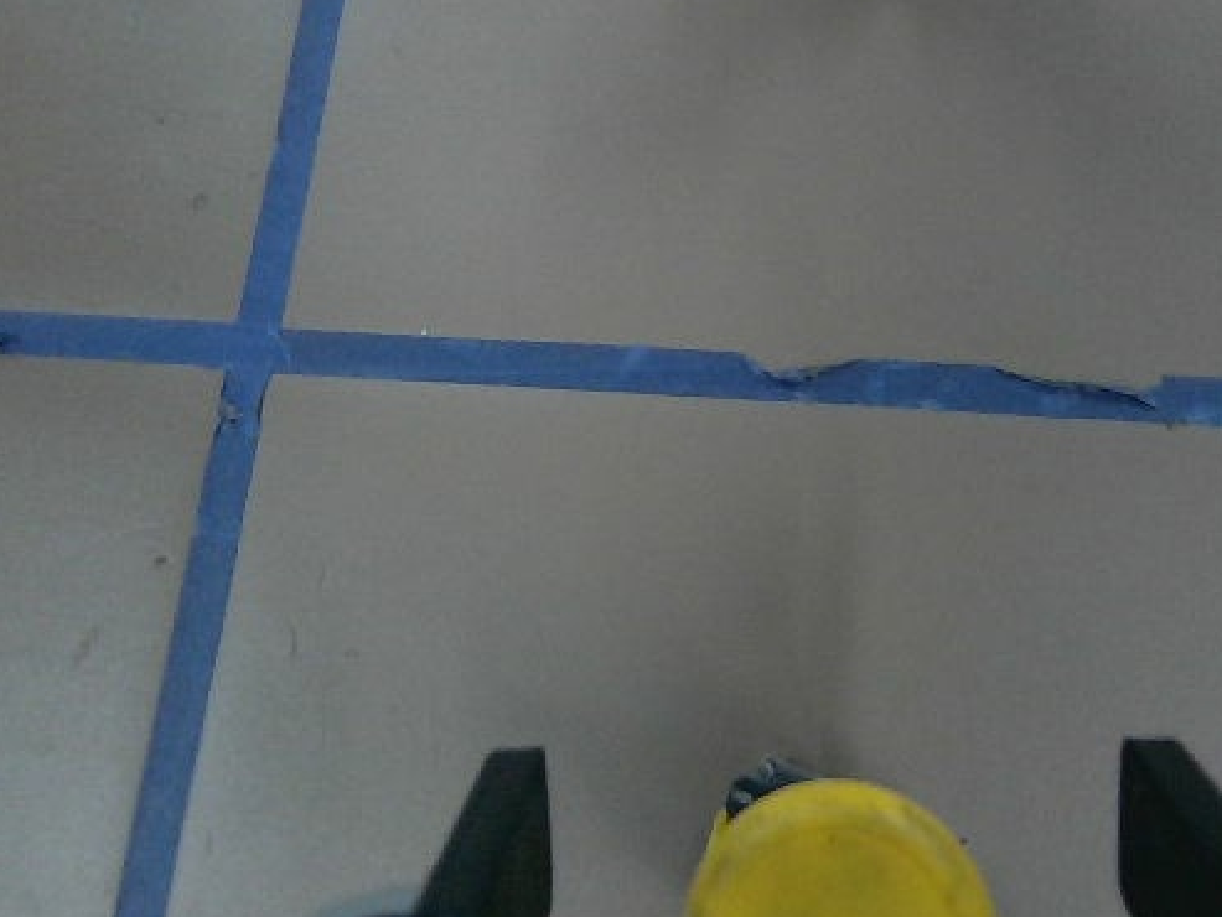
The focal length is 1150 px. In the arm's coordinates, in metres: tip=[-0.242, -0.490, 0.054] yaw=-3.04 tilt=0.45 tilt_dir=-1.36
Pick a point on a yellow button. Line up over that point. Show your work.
Yellow button: pixel (836, 913)
Where the gripper would land: (830, 792)
Offset right in the image ~ 0.000 m
Offset up in the image ~ -0.017 m
Image right, in the arm's axes = (cos(yaw), sin(yaw)) = (cos(-3.04), sin(-3.04)) = (-0.995, -0.101)
Image up, in the arm's axes = (-sin(yaw), cos(yaw)) = (0.101, -0.995)
Move = offset right * image right + offset up * image up = 0.000 * (-0.995, -0.101) + (-0.017) * (0.101, -0.995) = (-0.002, 0.017) m
Goal = tip + move = (-0.242, -0.490) + (-0.002, 0.017) = (-0.244, -0.473) m
Length of the move = sqrt((-0.002)**2 + 0.017**2) = 0.017 m
Lined up before the move (within 0.02 m)? 0.017 < 0.02, so yes
